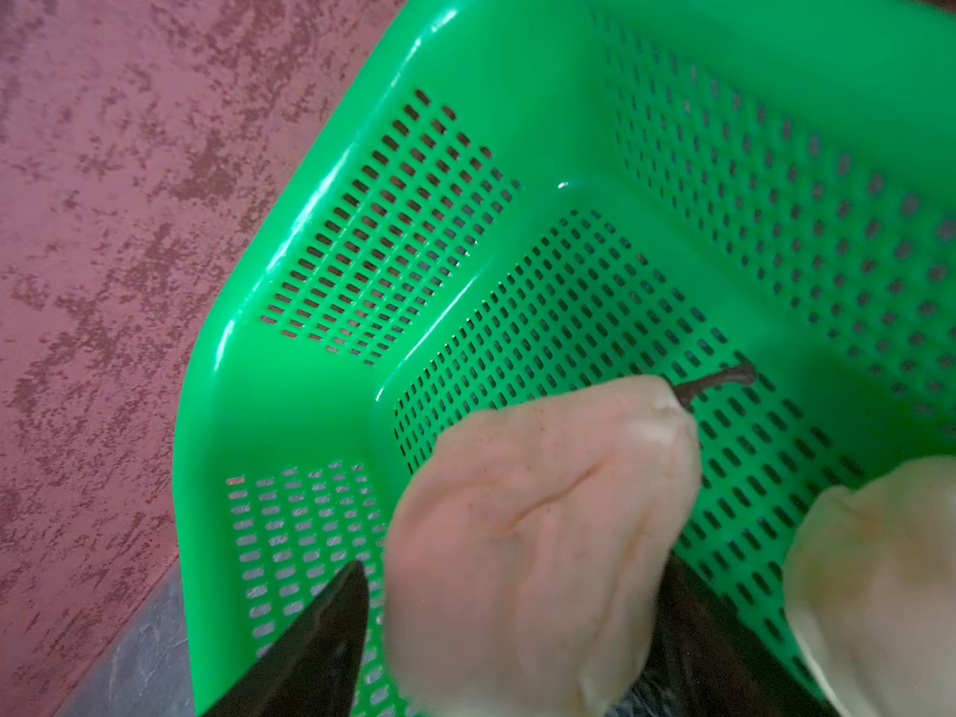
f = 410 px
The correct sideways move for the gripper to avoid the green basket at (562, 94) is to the left.
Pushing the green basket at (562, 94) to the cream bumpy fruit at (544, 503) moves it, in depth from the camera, closer
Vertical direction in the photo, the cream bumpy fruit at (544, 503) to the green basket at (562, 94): up.
